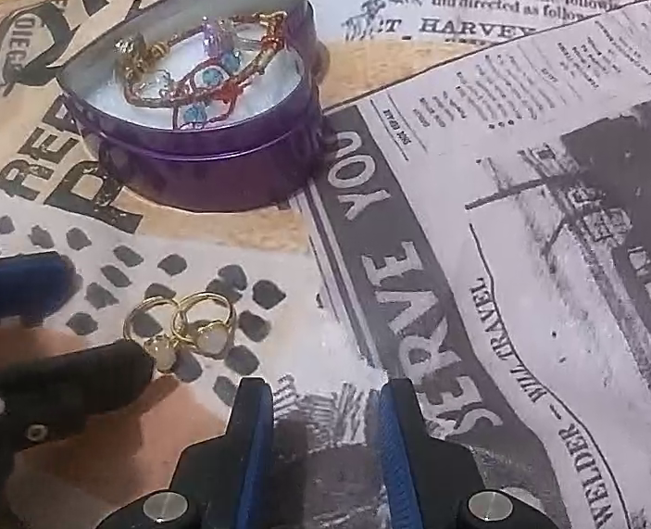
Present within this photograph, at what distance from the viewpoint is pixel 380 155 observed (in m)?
0.180

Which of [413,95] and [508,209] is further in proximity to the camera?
[413,95]

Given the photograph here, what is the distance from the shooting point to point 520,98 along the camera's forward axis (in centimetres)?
18.6

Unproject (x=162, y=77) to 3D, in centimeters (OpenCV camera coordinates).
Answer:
(-5.9, -6.8, 19.4)

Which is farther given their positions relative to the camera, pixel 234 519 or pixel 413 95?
pixel 413 95

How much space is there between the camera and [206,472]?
0.288ft

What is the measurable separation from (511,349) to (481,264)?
0.083ft

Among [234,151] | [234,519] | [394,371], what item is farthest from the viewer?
[234,151]

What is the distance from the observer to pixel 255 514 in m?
0.082

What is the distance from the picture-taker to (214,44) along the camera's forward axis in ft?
0.656

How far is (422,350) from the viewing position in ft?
0.468

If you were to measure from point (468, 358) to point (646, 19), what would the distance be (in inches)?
6.83

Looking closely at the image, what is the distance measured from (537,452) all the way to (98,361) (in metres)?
0.100

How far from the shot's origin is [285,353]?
147 mm

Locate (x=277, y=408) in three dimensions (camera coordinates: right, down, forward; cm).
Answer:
(-1.2, 3.6, 13.9)

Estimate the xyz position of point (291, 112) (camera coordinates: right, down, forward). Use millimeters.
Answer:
(-10, -44, 162)

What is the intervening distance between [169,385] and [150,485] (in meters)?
0.030

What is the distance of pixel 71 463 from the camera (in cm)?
12.8

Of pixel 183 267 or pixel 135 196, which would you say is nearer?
pixel 183 267

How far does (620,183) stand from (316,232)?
0.095 metres

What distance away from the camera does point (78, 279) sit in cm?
16.8

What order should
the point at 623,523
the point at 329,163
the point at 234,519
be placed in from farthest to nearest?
1. the point at 329,163
2. the point at 623,523
3. the point at 234,519
